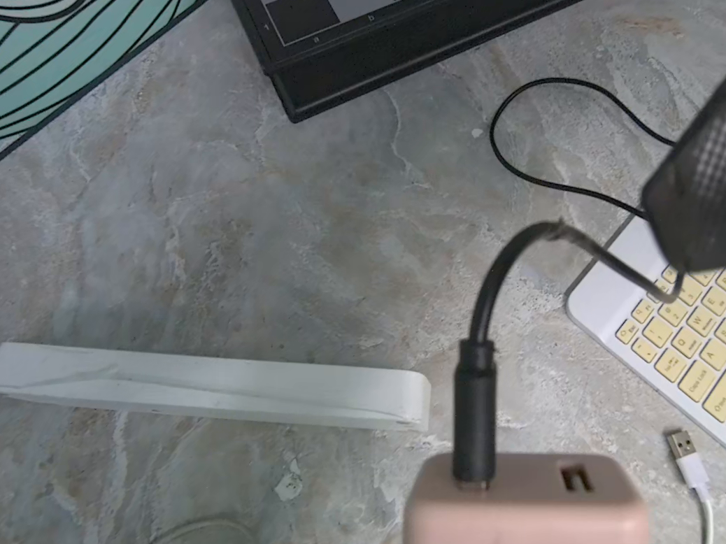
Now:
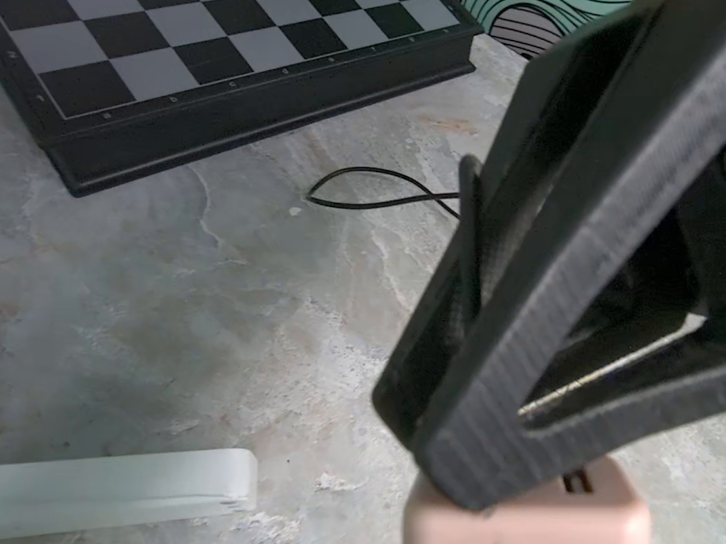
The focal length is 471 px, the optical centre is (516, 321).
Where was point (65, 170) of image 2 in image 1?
[285, 96]
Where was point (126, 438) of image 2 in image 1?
[326, 347]
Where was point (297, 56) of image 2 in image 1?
out of view
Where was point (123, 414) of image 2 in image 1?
[324, 325]
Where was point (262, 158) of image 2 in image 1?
[448, 77]
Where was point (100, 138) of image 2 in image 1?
[310, 62]
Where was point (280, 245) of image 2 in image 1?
[461, 169]
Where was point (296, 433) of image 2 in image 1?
hidden
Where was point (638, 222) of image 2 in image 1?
moved
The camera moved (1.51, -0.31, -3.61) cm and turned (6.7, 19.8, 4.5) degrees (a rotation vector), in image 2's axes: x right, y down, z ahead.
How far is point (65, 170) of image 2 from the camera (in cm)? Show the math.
Match in image 1: (285, 96)
Lens distortion: small, but non-square pixels can throw off triangulation
Depth ≈ 30.9 cm
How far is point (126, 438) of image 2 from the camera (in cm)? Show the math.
Match in image 1: (326, 347)
Lens distortion: small, but non-square pixels can throw off triangulation
Depth ≈ 26.4 cm
